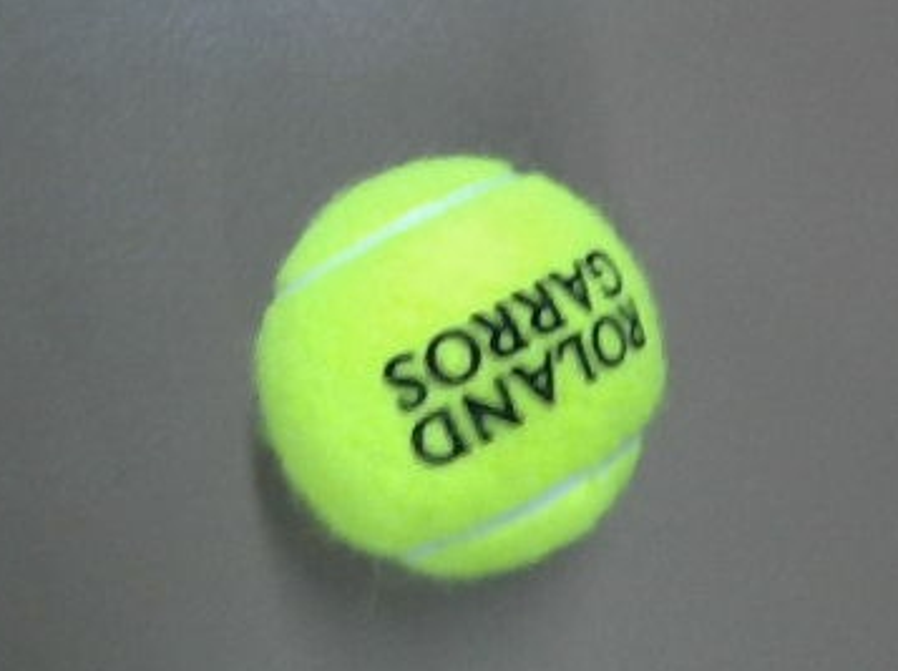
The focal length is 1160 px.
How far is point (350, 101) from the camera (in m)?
0.235
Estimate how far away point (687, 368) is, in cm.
23.6
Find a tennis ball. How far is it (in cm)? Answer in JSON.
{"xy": [461, 350], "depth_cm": 17.9}
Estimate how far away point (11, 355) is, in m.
0.216
